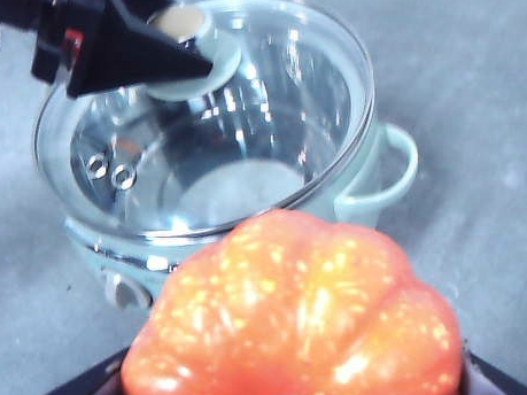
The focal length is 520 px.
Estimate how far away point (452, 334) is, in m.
0.102
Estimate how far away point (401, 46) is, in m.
0.587
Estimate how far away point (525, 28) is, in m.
0.576
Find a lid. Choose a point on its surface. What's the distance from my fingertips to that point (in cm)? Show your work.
Where the fingertips would meet: at (295, 361), depth ≈ 13.4 cm
Lid: at (170, 171), depth ≈ 48.1 cm
Forward = object depth − fingertip depth = 48.1 − 13.4 = 34.7 cm
Right of the fingertips ≈ -11.6 cm
Down from the fingertips ≈ -10.9 cm
Total distance = √(forward² + right² + down²) = √(34.7² + (-11.6)² + (-10.9)²) = 38.2 cm
